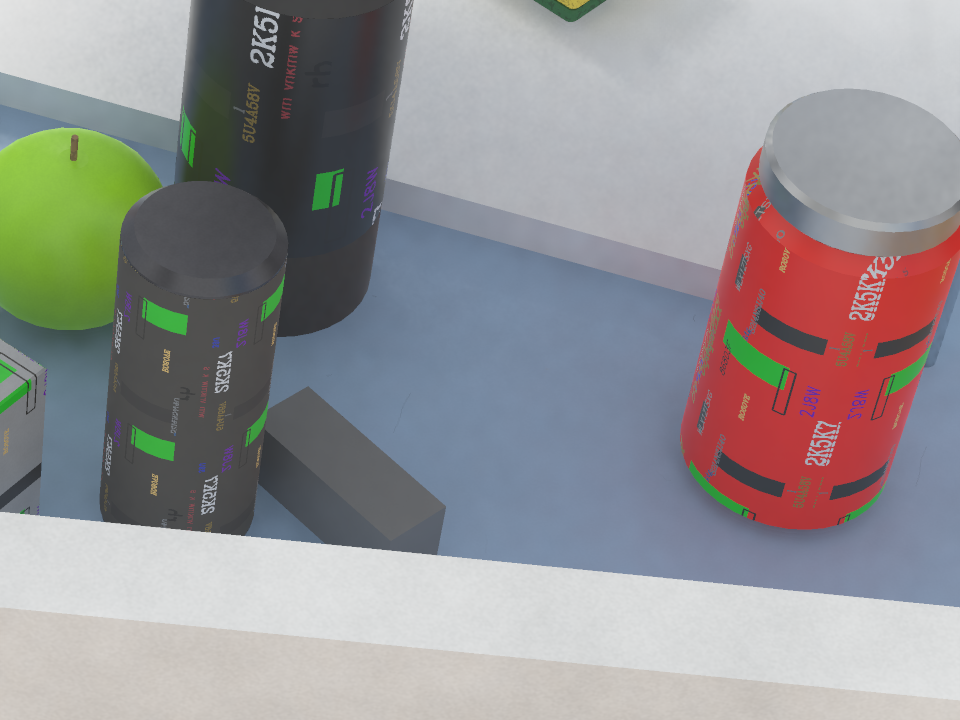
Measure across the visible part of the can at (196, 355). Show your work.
Physical size: about 5.2 cm
Endpoints: (111, 347), (272, 363)
Apparent size = sqrt((272 - 111)^2 + (363 - 347)^2) = 162 px
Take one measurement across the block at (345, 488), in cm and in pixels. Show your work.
Physical size: about 3.7 cm
Endpoints: (310, 529), (380, 449)
Apparent size = sqrt((380 - 310)^2 + (529 - 449)^2) = 106 px
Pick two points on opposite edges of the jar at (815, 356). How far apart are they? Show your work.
Physical size: about 15.9 cm
Endpoints: (772, 525), (884, 93)
Apparent size = sqrt((884 - 772)^2 + (525 - 93)^2) = 446 px
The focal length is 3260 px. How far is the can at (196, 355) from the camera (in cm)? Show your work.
Distance from the camera = focal length * physical size / apparent size = 3260 * 5.2 / 162 = 104.6 cm
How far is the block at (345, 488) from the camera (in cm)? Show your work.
Distance from the camera = focal length * physical size / apparent size = 3260 * 3.7 / 106 = 113.8 cm
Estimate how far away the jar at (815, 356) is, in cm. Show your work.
Distance from the camera = focal length * physical size / apparent size = 3260 * 15.9 / 446 = 116.2 cm
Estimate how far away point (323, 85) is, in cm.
110.3
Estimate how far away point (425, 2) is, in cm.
130.9
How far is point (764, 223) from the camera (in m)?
1.071
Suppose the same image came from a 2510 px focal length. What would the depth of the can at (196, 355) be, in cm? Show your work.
Distance from the camera = focal length * physical size / apparent size = 2510 * 5.2 / 162 = 80.6 cm
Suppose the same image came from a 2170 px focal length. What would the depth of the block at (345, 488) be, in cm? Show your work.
Distance from the camera = focal length * physical size / apparent size = 2170 * 3.7 / 106 = 75.7 cm
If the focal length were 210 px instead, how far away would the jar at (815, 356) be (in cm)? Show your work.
Distance from the camera = focal length * physical size / apparent size = 210 * 15.9 / 446 = 7.5 cm
